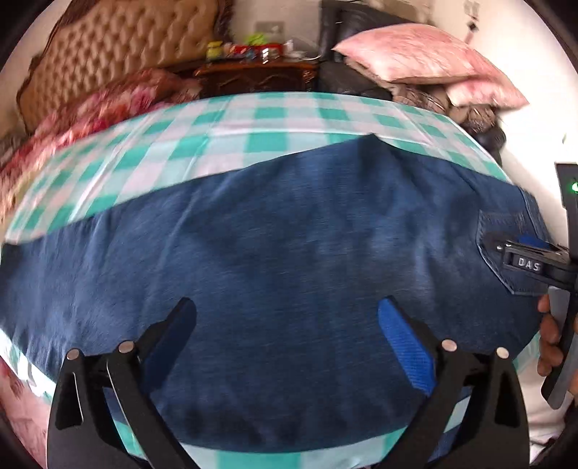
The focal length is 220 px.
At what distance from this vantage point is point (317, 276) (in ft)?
0.530

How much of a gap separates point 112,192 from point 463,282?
42.3 centimetres

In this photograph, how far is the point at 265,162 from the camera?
22.1 centimetres

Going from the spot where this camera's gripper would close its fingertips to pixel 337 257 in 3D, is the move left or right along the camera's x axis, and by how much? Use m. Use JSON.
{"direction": "right", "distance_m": 0.039}

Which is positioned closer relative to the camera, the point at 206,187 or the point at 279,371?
the point at 279,371

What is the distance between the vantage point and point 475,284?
0.490ft

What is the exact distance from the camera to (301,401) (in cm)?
11.0

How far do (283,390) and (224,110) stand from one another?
0.440 meters

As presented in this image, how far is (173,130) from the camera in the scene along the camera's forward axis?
0.329 metres

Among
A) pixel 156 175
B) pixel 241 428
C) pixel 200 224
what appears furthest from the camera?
pixel 156 175

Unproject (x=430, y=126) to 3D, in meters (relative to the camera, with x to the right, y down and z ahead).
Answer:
(0.315, -0.249, 0.374)

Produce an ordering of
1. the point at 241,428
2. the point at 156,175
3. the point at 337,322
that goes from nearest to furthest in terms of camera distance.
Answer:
the point at 241,428
the point at 337,322
the point at 156,175

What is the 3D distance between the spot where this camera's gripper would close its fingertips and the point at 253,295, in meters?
0.032

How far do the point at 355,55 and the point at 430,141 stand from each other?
2.124 feet

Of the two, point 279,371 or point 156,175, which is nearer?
point 279,371

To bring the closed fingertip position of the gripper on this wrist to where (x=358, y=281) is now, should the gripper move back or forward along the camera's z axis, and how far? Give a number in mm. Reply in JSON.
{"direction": "forward", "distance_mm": 27}

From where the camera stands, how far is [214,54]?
0.877 m

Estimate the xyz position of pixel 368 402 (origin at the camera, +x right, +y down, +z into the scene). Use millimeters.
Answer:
(51, 104, 106)

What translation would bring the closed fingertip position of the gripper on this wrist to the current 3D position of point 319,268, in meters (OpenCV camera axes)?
(0.024, -0.012, 0.035)

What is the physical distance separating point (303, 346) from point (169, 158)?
0.949ft

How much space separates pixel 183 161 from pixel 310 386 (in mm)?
288

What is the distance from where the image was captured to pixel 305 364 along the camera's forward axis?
0.124 m

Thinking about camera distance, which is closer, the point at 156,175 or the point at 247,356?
the point at 247,356

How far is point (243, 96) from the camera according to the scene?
0.414 m

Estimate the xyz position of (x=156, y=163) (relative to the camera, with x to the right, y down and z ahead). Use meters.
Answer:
(-0.187, -0.107, 0.265)

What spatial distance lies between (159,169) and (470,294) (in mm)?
378

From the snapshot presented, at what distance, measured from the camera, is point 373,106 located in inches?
15.65
